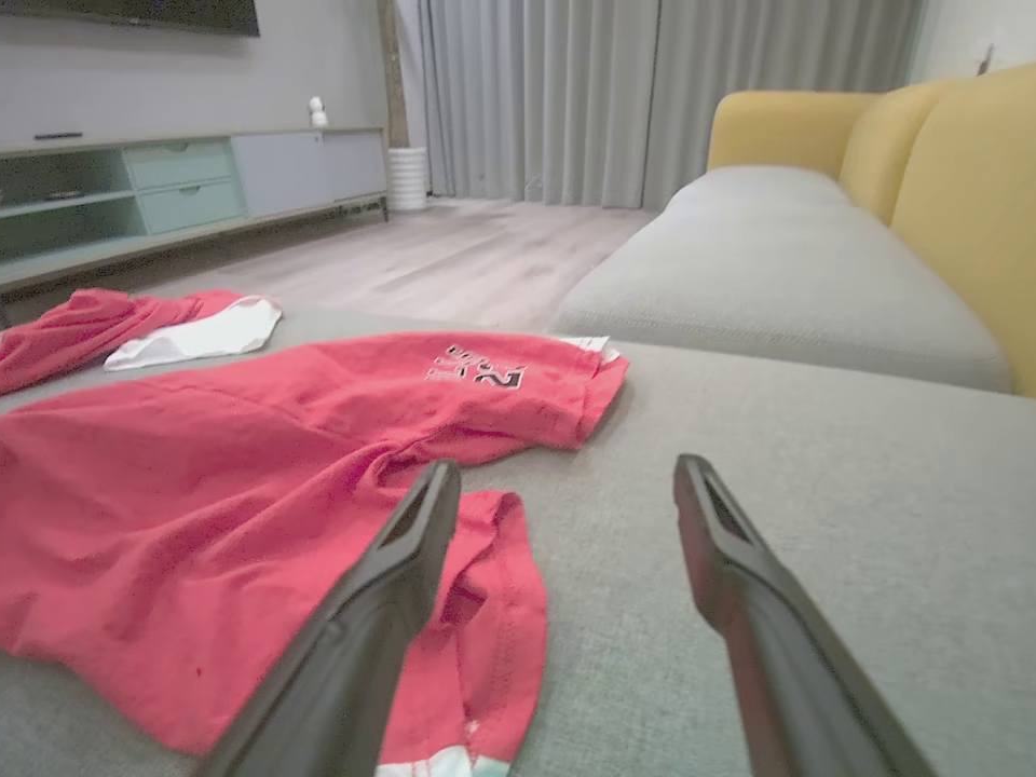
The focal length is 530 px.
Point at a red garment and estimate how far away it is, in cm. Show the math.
Position in the image: (33, 352)
Edges: (58, 306), (82, 365)
Size in pixels = sqrt((82 - 58)^2 + (365 - 306)^2) = 64 px
Real size: about 4.9 cm
Depth = focal length * real size / size in pixels = 530 * 4.9 / 64 = 40.6 cm
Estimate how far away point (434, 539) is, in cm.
9.3
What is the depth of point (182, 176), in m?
1.98
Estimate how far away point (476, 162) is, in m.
3.93
